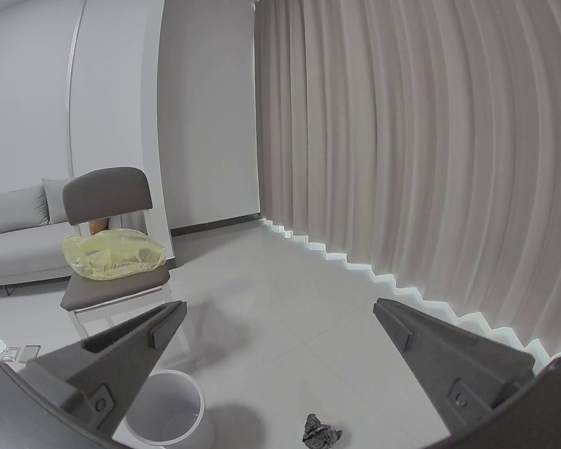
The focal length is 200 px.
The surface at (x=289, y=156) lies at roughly 1850 mm from the camera.
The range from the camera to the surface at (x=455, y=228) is 805 mm.
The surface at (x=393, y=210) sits 1119 mm from the camera.
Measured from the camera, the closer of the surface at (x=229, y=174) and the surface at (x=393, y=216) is the surface at (x=393, y=216).
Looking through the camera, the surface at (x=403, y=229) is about 1065 mm away.
